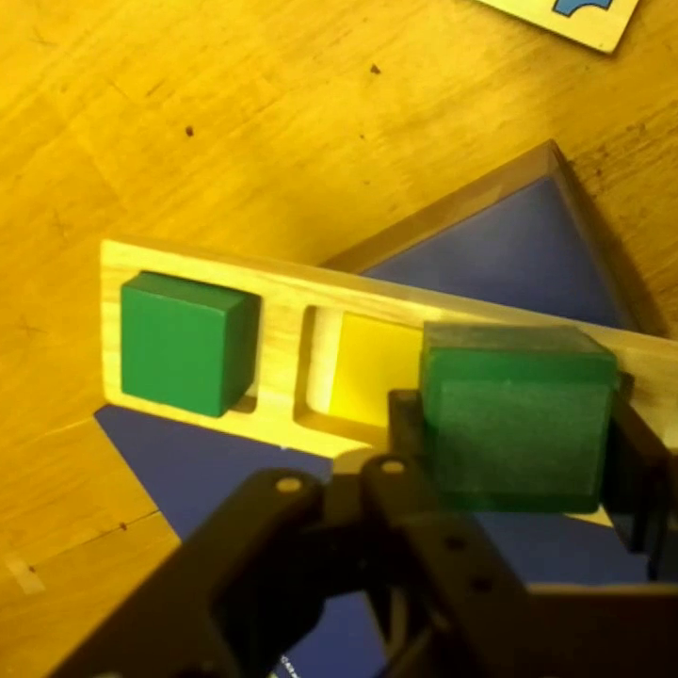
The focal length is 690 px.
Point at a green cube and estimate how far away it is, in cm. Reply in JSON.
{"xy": [187, 323], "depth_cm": 18.6}
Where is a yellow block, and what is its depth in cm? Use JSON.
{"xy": [380, 345], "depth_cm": 19.1}
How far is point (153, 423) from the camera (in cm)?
23.1
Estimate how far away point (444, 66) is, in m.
0.286
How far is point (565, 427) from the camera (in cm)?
15.1
